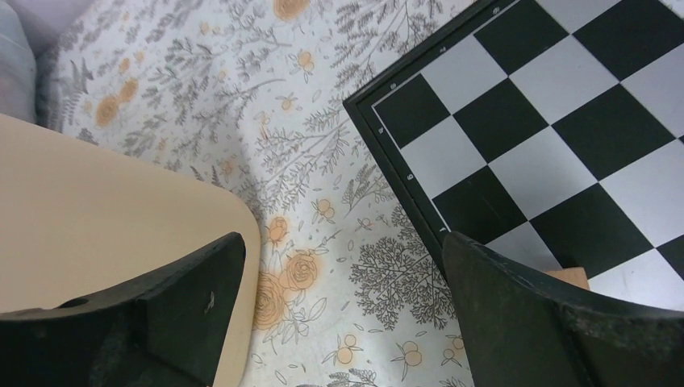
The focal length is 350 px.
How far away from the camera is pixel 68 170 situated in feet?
0.545

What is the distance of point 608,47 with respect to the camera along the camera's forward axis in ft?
0.561

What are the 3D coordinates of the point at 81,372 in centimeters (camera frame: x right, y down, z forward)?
(-4.6, 3.1, 6.0)

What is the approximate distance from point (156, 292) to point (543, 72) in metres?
0.200

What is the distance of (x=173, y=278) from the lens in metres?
0.093

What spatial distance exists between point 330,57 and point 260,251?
169 millimetres

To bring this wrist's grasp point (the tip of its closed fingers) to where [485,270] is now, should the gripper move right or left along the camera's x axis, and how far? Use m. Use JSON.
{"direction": "right", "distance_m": 0.044}

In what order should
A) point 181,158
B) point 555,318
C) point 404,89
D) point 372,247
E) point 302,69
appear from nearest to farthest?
point 555,318 → point 404,89 → point 372,247 → point 302,69 → point 181,158

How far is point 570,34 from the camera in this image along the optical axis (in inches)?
7.06

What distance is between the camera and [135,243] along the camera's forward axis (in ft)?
0.625

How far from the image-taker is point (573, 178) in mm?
168

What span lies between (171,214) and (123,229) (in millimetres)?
30

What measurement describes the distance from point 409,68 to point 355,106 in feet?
0.134

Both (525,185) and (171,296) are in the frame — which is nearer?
(171,296)

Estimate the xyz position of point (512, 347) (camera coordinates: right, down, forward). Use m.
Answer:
(0.043, 0.039, 0.089)

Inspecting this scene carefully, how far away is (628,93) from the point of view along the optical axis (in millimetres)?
164

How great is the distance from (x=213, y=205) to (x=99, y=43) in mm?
360

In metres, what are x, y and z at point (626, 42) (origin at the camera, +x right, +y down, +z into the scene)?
(0.137, -0.076, 0.168)

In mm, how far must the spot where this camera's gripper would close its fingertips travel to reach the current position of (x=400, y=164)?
78

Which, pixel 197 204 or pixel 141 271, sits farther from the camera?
pixel 197 204

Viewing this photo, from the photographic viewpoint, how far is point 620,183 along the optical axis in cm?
16.0

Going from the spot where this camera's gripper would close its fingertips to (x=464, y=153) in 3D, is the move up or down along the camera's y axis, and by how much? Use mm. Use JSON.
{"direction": "up", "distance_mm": 43}

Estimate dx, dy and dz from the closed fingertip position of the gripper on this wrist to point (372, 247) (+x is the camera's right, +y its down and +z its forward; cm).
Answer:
(2.0, 1.6, 9.5)

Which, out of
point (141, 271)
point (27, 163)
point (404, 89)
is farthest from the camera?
point (404, 89)

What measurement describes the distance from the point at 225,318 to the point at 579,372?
10.7cm

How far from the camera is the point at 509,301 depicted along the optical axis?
0.297 feet

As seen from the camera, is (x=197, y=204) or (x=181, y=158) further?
(x=181, y=158)
